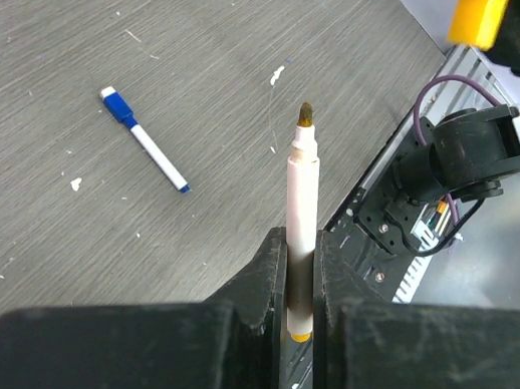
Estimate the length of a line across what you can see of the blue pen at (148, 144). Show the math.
Physical size ≈ 11.1 cm
Opposite edges: (103, 89), (187, 191)
Apparent size = √((187 − 103)² + (191 − 89)²) = 132 px
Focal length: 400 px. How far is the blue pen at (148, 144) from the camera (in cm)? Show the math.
Depth = focal length × physical size ÷ apparent size = 400 × 11.1 ÷ 132 = 33.6 cm
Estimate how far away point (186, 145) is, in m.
0.368
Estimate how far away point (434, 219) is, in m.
0.506
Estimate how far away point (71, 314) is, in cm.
3.5
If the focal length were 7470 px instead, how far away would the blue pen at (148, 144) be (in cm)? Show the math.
Depth = focal length × physical size ÷ apparent size = 7470 × 11.1 ÷ 132 = 628.2 cm
